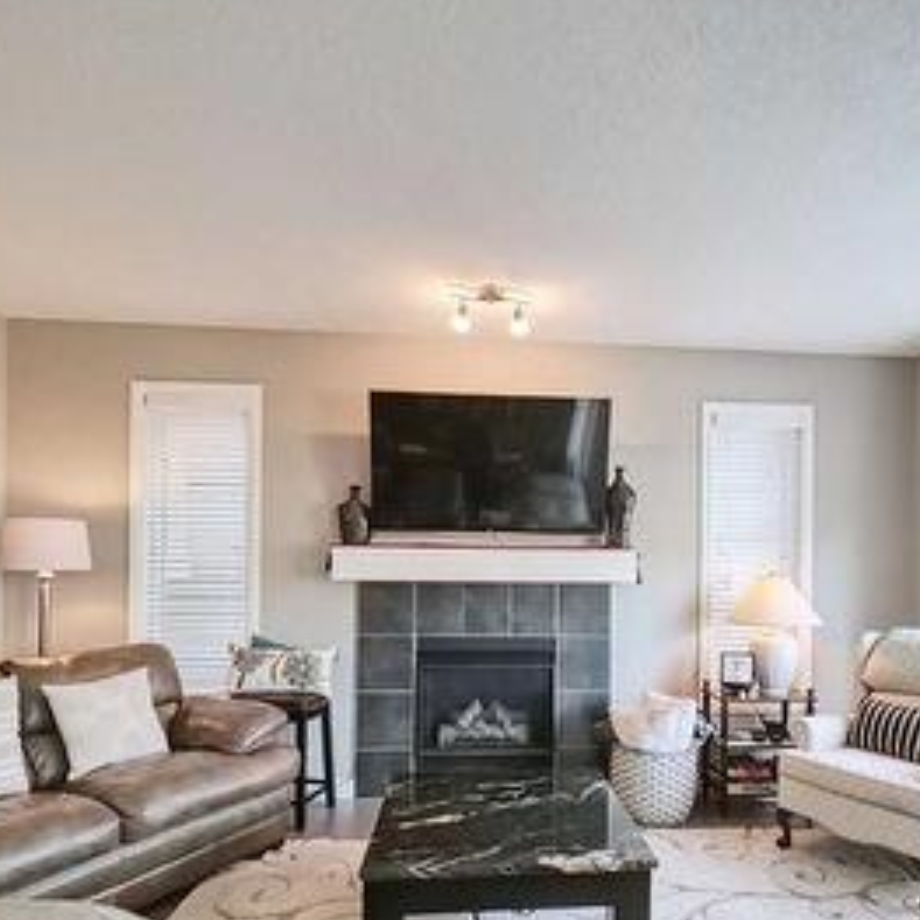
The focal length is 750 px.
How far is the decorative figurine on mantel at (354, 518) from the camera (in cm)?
406.6
